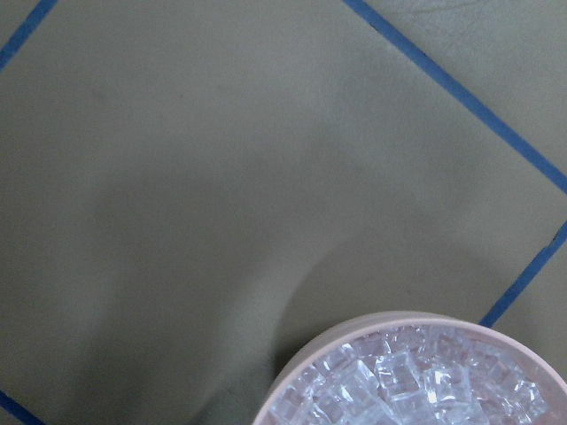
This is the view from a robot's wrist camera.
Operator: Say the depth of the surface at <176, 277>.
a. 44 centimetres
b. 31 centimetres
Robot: b. 31 centimetres
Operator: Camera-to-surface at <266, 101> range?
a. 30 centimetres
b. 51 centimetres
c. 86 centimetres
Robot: a. 30 centimetres
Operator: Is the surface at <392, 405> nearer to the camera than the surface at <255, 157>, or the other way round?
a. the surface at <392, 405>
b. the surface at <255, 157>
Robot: a. the surface at <392, 405>
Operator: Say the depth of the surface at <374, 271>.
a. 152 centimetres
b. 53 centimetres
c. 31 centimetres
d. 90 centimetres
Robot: c. 31 centimetres
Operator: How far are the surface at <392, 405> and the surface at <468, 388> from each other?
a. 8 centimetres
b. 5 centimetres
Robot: b. 5 centimetres
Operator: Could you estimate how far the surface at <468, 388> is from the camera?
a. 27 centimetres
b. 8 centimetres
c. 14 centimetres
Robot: a. 27 centimetres
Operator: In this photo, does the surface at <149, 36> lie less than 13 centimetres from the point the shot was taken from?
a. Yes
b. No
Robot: b. No
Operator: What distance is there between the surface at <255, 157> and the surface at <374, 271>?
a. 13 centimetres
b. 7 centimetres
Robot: a. 13 centimetres
